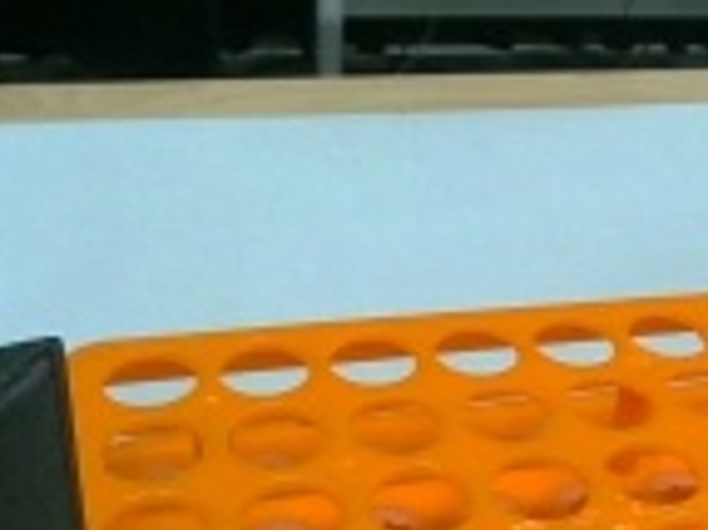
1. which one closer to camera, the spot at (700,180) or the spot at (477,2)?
spot at (700,180)
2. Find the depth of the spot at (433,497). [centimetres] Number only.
19.8
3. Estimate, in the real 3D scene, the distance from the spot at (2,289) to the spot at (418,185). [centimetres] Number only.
15.3
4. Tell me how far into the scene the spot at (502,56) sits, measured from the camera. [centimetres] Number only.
233.1
